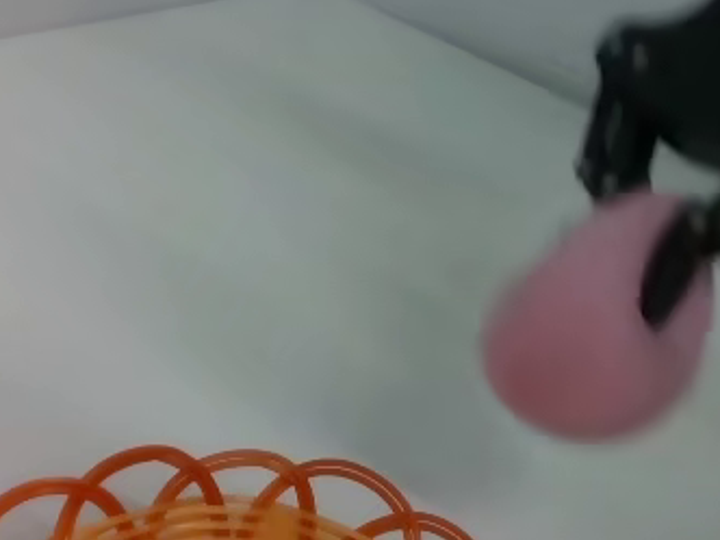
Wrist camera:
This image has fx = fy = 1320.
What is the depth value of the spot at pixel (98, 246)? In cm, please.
47.0 centimetres.

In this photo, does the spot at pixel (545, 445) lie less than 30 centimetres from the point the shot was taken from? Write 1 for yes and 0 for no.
0

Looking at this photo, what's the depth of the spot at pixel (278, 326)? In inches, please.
18.1 inches.

